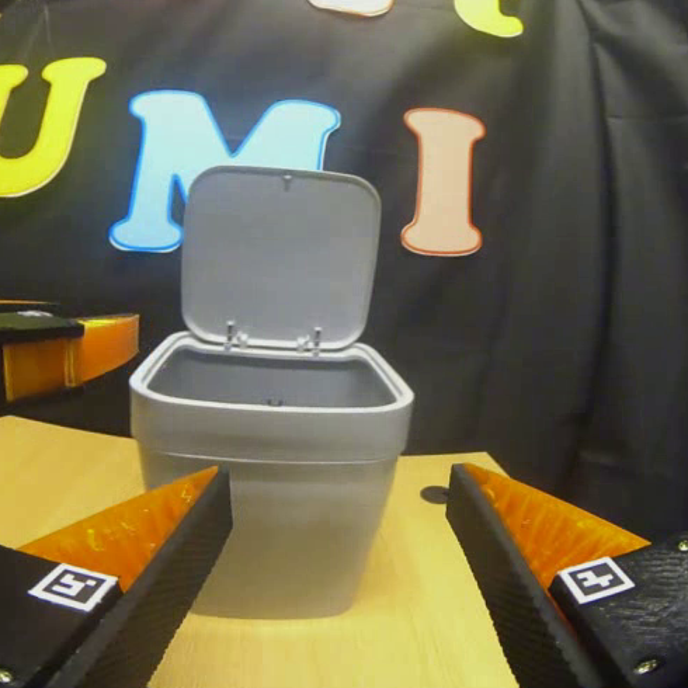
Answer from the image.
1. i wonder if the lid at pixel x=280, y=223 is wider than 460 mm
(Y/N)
N
